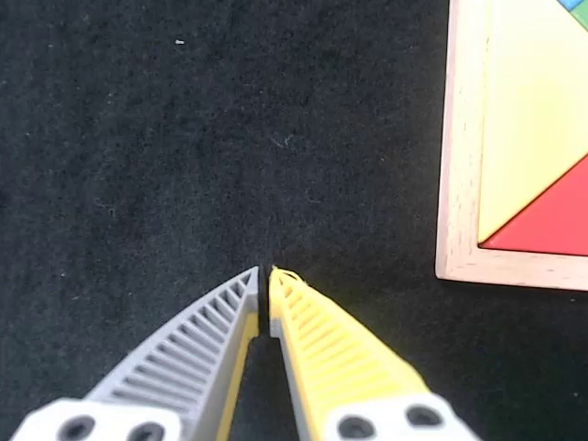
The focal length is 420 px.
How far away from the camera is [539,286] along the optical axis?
0.436 feet

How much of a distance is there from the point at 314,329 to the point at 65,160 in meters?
0.099

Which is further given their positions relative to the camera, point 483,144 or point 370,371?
point 483,144

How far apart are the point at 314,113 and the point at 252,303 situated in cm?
6.5

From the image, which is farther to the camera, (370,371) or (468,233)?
(468,233)

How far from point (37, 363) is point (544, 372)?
15.7cm

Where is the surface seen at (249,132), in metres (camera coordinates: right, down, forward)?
(-0.014, -0.029, 0.138)

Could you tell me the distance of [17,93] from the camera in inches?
5.50

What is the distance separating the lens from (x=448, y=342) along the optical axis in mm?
132

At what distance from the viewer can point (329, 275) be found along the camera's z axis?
134 mm

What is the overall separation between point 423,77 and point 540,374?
99mm

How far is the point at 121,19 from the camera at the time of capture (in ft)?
0.464

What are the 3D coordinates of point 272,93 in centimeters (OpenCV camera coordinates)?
(-0.7, -4.2, 13.9)

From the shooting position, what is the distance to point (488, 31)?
137 millimetres

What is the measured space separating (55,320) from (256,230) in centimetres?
7.0

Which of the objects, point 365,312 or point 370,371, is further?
point 365,312

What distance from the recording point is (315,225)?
135mm

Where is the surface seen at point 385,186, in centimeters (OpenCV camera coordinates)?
(2.9, -1.1, 13.6)

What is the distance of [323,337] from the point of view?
0.321ft

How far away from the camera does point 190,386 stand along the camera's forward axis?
8.2 centimetres
